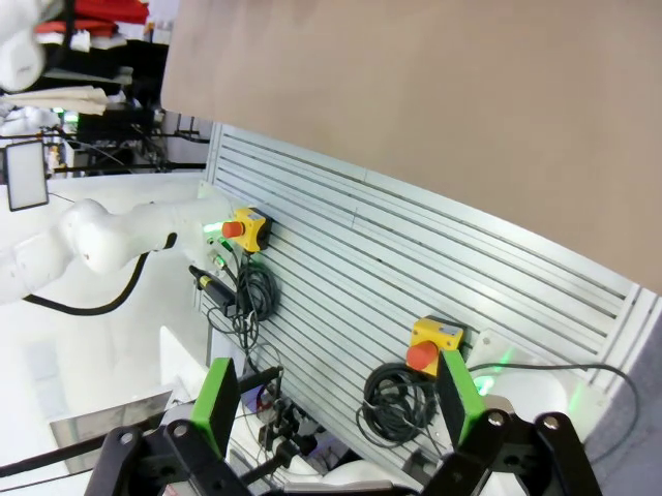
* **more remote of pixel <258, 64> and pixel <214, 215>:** pixel <214, 215>
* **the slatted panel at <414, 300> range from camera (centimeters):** 63.0
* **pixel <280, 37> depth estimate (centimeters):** 55.7
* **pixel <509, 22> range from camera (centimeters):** 33.0
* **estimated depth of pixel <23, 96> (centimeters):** 117.4
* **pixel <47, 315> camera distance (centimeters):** 97.8
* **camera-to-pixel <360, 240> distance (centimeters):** 68.7
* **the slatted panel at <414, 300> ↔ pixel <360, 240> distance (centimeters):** 14.8
